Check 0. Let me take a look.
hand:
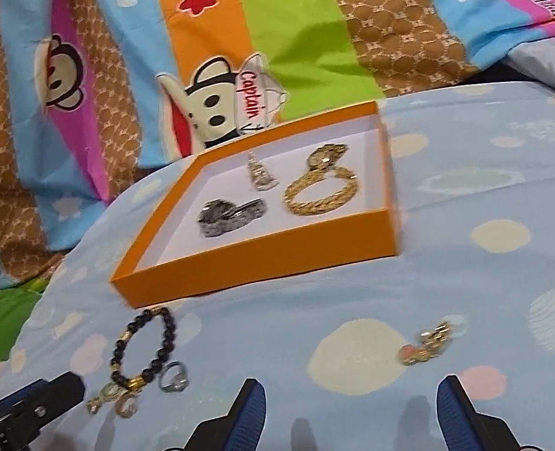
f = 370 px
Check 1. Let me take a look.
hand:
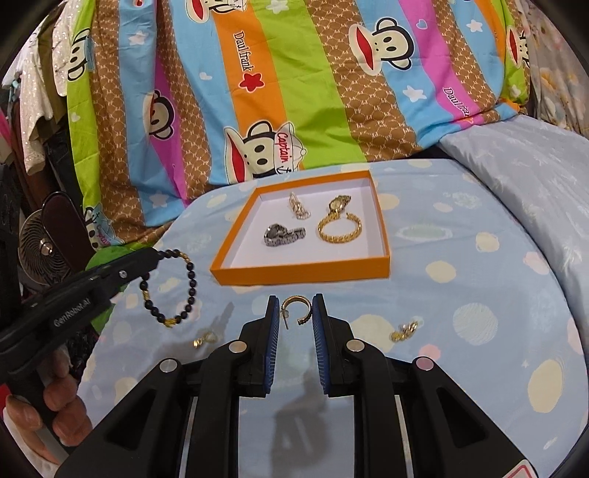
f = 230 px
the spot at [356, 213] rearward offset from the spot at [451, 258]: 4.3 inches
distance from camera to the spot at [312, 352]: 7.5 inches
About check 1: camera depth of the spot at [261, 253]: 12.4 inches
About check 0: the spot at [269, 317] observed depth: 7.9 inches
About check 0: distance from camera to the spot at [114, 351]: 9.4 inches
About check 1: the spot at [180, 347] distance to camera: 8.9 inches
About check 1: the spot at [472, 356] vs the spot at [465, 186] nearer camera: The spot at [472, 356]
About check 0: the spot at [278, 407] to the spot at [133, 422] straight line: 3.8 inches
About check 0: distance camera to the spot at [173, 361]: 8.1 inches
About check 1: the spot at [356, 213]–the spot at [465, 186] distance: 8.2 inches
